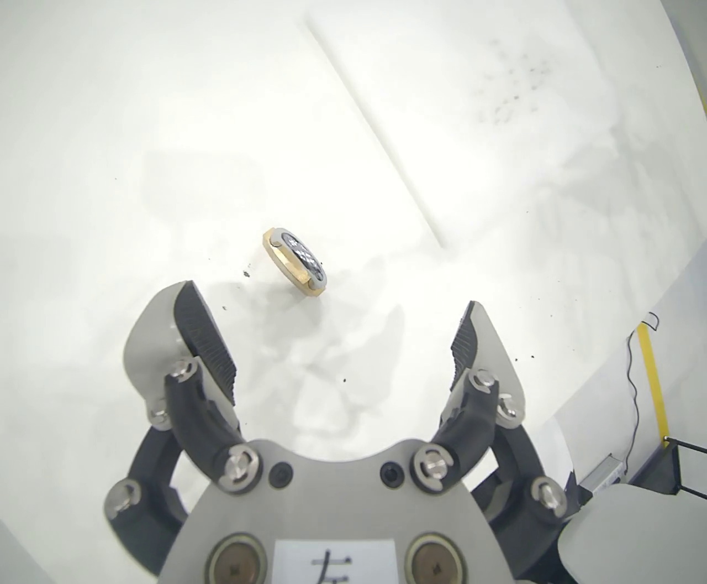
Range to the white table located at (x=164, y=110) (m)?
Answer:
Around 0.154 meters
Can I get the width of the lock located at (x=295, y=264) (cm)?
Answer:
Around 2.1 centimeters
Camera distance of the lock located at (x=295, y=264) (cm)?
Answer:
Around 14.9 centimeters
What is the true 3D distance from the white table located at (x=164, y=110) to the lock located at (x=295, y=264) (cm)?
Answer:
Around 12.6 centimeters
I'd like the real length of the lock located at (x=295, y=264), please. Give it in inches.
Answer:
Around 1.8 inches
